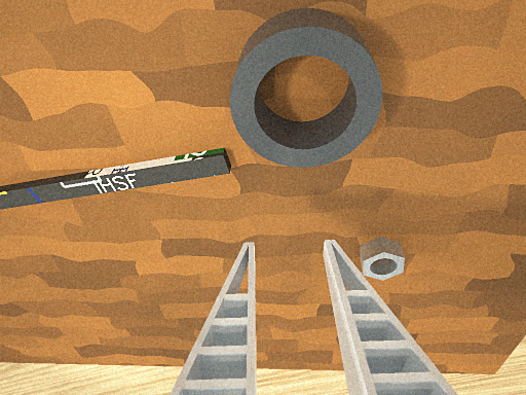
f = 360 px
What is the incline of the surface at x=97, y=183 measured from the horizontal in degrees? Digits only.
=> 0
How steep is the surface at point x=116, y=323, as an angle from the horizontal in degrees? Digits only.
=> 0
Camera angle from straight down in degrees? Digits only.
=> 41
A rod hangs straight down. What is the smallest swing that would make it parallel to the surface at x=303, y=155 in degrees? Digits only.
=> 90
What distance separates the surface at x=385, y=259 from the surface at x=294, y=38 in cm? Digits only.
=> 12.7
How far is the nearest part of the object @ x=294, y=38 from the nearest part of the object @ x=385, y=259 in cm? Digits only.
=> 6.5
